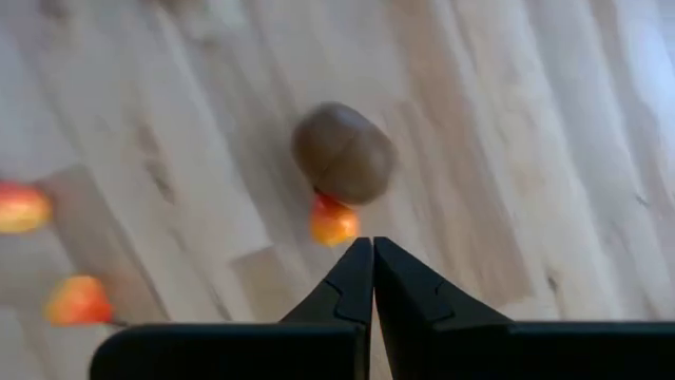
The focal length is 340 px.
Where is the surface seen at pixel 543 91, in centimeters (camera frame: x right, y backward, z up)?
(14.0, -24.0, 7.0)

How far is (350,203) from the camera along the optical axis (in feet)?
0.666

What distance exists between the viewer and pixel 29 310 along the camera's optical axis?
23.9 cm

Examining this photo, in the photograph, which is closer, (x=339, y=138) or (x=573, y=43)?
(x=339, y=138)

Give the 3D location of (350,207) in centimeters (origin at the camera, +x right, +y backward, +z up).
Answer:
(0.4, -21.8, -1.0)

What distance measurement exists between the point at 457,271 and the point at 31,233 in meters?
0.300

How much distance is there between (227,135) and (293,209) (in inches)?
2.66

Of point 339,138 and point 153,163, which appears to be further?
point 153,163

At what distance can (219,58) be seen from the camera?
0.742 feet

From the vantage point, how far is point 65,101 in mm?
224

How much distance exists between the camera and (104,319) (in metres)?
0.234

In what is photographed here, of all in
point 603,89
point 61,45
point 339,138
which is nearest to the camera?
point 339,138

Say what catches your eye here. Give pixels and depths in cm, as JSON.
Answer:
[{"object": "small orange fruit", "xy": [334, 223], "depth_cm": 21.3}]

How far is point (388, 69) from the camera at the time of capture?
0.232 meters

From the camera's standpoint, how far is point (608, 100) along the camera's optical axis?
9.57 inches

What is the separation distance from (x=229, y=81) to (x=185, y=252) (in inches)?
4.81

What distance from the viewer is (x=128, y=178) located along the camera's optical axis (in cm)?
23.2

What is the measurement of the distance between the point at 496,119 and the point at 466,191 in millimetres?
54
